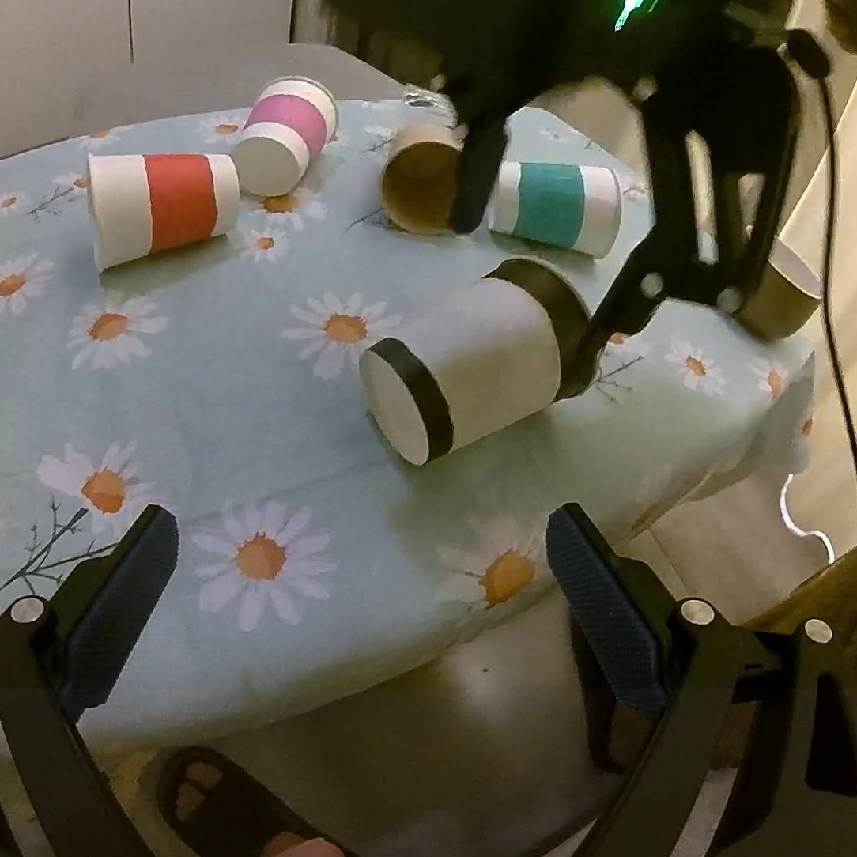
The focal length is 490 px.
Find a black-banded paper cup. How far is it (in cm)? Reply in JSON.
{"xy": [483, 360], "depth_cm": 18.6}
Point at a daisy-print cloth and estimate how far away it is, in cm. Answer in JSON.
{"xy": [31, 395], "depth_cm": 20.7}
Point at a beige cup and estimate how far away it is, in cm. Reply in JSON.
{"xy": [417, 182], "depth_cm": 31.6}
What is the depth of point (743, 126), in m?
0.086
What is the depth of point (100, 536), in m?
0.172
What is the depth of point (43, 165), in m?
0.355
